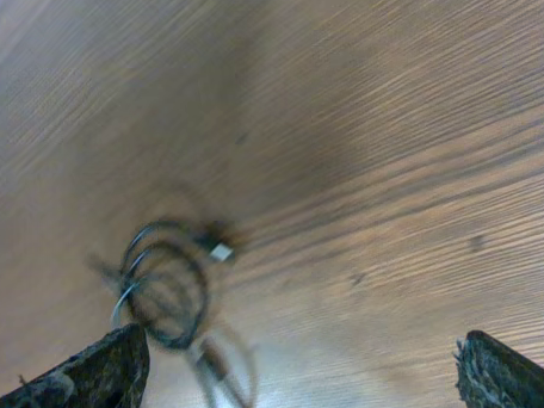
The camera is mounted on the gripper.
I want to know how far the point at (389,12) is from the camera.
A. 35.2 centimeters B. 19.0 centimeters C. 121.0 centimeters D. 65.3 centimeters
B.

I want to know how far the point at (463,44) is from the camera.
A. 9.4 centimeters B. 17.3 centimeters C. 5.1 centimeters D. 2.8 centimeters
B.

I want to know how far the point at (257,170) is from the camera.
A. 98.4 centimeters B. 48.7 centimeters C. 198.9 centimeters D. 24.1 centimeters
D.

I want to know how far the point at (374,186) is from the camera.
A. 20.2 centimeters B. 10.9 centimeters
A.

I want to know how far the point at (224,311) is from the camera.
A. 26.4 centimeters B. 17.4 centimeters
A.

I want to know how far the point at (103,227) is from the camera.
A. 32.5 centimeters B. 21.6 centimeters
A.

